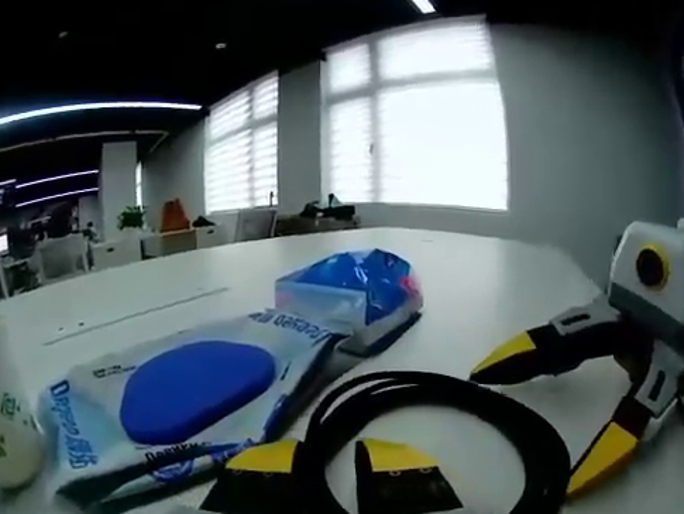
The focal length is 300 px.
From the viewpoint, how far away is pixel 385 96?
2.44 m

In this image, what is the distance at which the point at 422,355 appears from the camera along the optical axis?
0.23 metres

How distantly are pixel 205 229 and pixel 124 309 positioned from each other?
2.91 m

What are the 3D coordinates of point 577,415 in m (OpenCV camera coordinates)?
(0.158, 0.096, 0.129)

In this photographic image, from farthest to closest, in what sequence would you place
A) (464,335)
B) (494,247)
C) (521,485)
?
(494,247) > (464,335) > (521,485)

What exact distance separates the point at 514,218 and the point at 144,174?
5902mm

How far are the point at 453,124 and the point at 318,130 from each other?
1357 millimetres

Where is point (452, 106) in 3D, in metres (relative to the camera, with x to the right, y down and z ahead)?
(0.888, -1.262, 2.113)

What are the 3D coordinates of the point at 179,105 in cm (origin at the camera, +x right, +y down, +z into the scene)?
(-234.4, -234.7, 354.1)

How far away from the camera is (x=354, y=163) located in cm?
269.9

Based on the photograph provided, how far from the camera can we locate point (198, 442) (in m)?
0.12

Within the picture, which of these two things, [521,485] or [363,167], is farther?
[363,167]

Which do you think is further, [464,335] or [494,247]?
[494,247]

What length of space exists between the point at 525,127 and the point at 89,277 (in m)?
2.54

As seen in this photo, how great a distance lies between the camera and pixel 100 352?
0.21 meters

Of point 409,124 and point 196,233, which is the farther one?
point 196,233

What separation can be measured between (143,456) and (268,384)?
0.297ft

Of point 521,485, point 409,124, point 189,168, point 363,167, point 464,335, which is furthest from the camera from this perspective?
point 189,168

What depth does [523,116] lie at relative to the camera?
1.75 m

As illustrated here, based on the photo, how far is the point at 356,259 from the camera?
271mm

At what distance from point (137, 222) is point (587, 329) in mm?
3845

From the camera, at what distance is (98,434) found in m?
0.10

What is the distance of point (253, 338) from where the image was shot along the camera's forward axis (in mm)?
222
